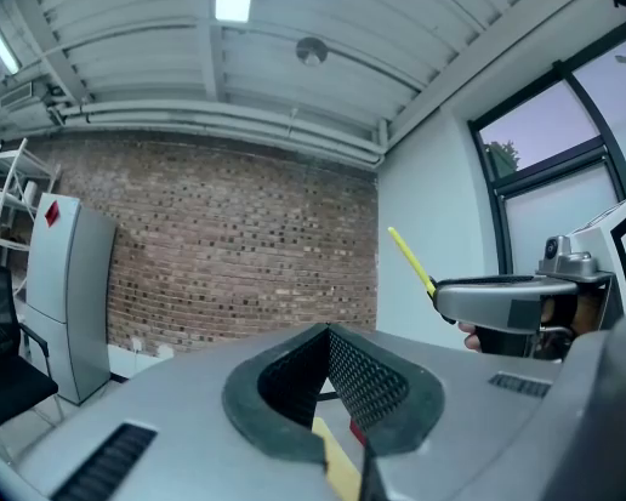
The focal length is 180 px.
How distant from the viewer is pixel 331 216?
1751 millimetres

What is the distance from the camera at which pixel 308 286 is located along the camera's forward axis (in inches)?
63.80

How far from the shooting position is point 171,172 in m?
1.344

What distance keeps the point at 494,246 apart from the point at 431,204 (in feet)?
1.809

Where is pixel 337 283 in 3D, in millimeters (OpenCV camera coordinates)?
(231, 310, 1700)

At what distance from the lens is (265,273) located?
5.007 ft

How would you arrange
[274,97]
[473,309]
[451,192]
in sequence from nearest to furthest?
[473,309] → [451,192] → [274,97]

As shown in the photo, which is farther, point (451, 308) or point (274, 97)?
point (274, 97)

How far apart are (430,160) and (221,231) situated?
1.828m

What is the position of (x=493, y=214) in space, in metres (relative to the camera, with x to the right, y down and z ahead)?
(1.208, -0.220, 0.889)

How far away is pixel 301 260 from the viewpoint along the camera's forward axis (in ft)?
5.326

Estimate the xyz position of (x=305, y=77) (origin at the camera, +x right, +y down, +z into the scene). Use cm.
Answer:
(-8.9, -143.0, 113.5)

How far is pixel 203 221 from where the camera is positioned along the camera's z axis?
1.411 m

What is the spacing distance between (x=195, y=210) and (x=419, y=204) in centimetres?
188.0

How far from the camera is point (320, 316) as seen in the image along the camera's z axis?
1.621 meters

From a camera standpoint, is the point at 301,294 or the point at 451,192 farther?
the point at 301,294

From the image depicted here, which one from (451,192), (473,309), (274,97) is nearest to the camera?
(473,309)

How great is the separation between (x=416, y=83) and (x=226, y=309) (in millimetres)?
2465

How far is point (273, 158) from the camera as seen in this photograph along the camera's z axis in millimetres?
1639

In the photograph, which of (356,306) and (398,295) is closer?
(398,295)

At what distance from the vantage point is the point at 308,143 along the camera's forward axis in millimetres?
1552

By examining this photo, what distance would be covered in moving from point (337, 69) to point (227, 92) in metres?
1.045

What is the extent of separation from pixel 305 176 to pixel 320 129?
0.490m
